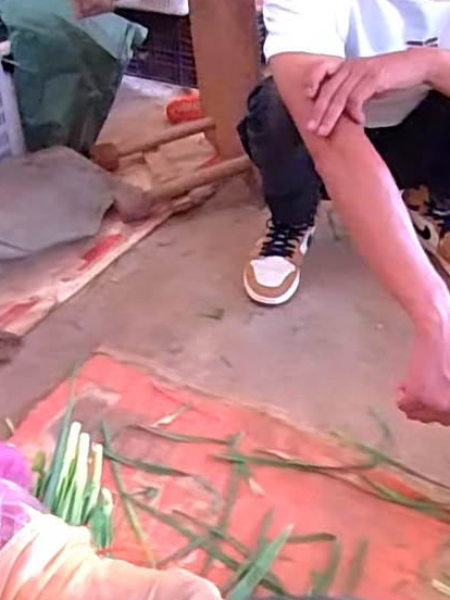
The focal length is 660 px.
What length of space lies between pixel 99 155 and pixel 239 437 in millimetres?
796

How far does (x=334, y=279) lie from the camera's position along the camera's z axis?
1.218m

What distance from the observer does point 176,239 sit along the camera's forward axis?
1.330m

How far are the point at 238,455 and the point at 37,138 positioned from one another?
862 millimetres

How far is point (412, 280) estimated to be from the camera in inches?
30.83

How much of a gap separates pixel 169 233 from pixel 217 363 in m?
0.362

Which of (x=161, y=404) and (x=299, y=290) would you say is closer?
(x=161, y=404)

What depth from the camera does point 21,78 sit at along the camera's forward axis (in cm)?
131.8

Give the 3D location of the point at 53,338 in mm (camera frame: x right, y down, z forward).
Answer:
(-295, 66, 1140)

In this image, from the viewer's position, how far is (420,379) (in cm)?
78.5

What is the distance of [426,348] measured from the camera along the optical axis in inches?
30.90

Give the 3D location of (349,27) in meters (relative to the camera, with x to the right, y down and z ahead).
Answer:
(0.176, -0.384, 0.909)

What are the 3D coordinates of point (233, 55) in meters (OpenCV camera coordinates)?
(0.018, -0.504, 1.327)

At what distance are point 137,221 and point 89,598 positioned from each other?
1114mm

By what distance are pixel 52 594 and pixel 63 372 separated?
815mm

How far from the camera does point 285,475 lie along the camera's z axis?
913 millimetres

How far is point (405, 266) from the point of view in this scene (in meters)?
0.784

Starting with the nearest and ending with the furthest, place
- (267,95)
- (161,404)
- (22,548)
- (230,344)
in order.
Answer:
(22,548) → (267,95) → (161,404) → (230,344)

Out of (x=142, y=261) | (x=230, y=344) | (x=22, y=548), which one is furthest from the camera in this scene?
(x=142, y=261)

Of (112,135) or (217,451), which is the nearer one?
(217,451)

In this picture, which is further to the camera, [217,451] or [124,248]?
[124,248]

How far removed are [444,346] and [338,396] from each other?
0.971 feet

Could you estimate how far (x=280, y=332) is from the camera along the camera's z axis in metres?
1.161
